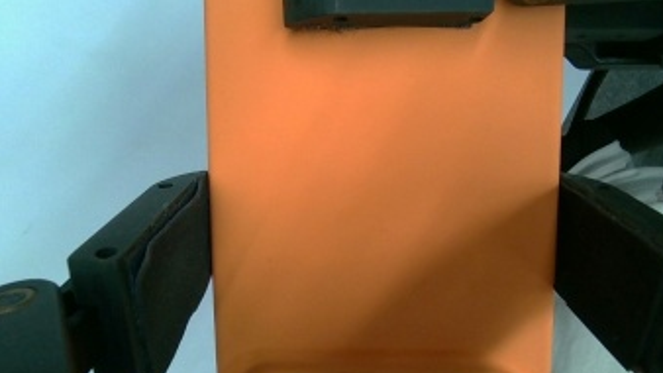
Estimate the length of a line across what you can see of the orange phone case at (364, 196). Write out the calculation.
Physical span ≈ 6.9 cm
Opposite edges: (212, 196), (556, 196)
Span in the image = 556 − 212 = 344 px
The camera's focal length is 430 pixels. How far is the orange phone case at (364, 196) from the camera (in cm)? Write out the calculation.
Distance = focal length × physical span / span in the image = 430 × 6.9 / 344 = 8.6 cm
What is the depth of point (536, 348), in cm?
9.0
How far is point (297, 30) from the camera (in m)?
0.081
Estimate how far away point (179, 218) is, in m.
0.079
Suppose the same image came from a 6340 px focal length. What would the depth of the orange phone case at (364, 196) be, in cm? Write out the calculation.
Distance = focal length × physical span / span in the image = 6340 × 6.9 / 344 = 127.2 cm
